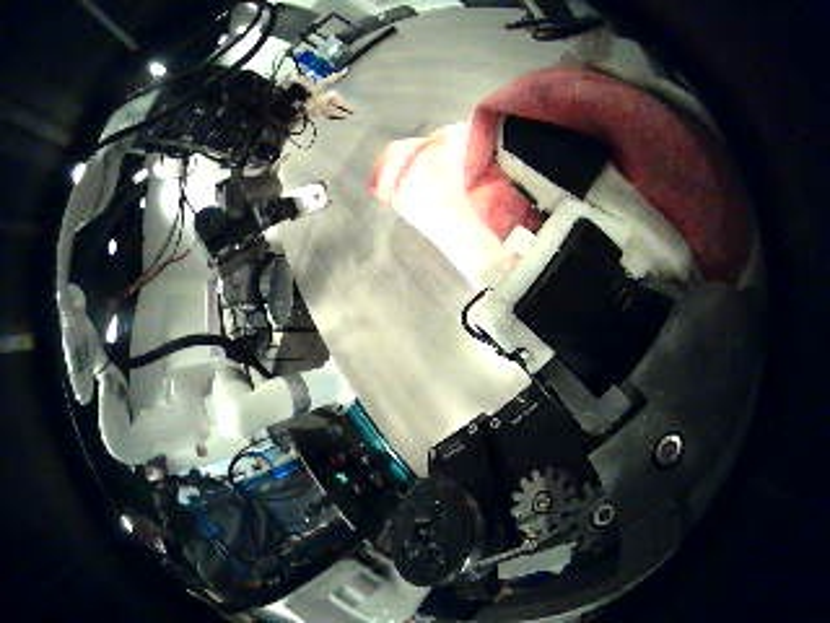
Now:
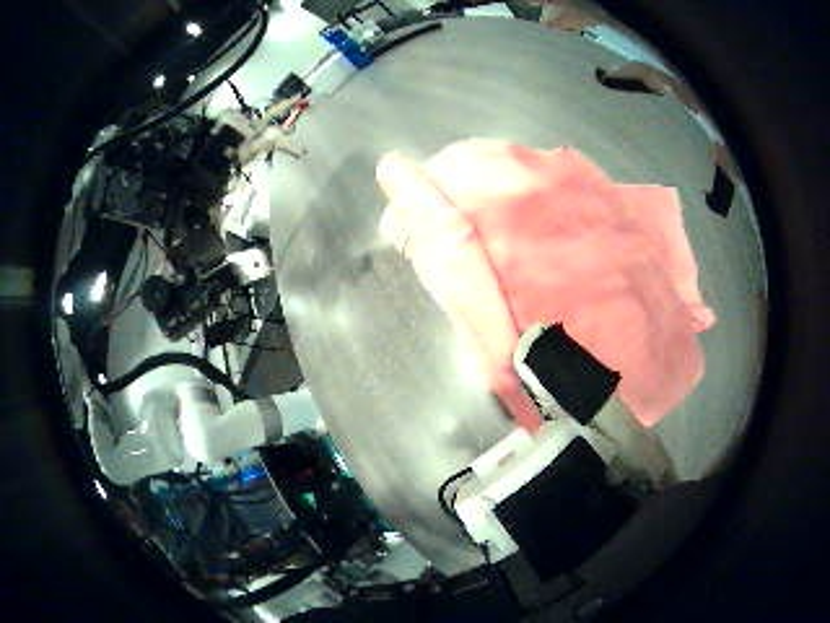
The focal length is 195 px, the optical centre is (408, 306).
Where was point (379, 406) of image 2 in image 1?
[394, 343]
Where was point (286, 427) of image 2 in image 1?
[314, 399]
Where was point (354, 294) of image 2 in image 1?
[360, 256]
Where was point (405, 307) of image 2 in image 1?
[402, 252]
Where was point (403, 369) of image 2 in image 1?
[408, 302]
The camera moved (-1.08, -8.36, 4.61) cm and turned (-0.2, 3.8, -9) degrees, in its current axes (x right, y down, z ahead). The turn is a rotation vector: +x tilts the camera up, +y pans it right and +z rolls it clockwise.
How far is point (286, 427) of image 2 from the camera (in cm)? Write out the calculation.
Match in image 1: (314, 399)
Lens distortion: too large to triangulate
Depth ≈ 32.5 cm
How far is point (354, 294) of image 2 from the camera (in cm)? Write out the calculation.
Match in image 1: (360, 256)
Lens distortion: small
Corrected for the turn = (360, 256) rotated by (0.2, -3.8, 9) degrees = (355, 246)
Shift in y = 246 - 294 = -48 px
Pixels from centre = 246 - 306 = -60 px
Depth = (focal length · move down - pixels from centre · move ahead) / shift = (195 · (-8.36) - (-60) · 4.61) / (-48) = (-1630.2 - (-276.6)) / (-48) = -1353.6 / (-48) = 28.2 cm
